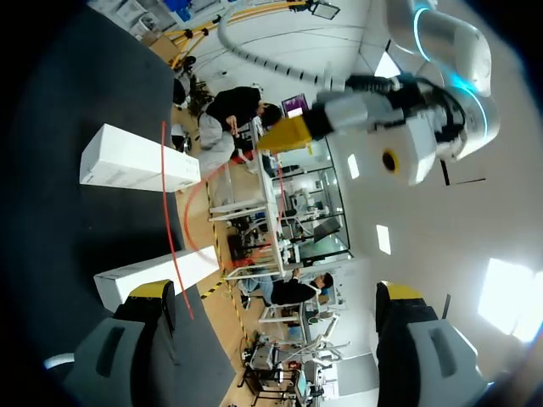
Prompt: Can you tell how far point 311,238 is from the camera?
Response: 7.3ft

Prompt: Give the depth of point 223,198 relative to the camera.
Response: 8.1ft

Prompt: What's the depth of point 314,186 in this frame?
Response: 19.5ft

Prompt: I want the one farther from the camera, point 253,298 or point 283,106.
Response: point 253,298

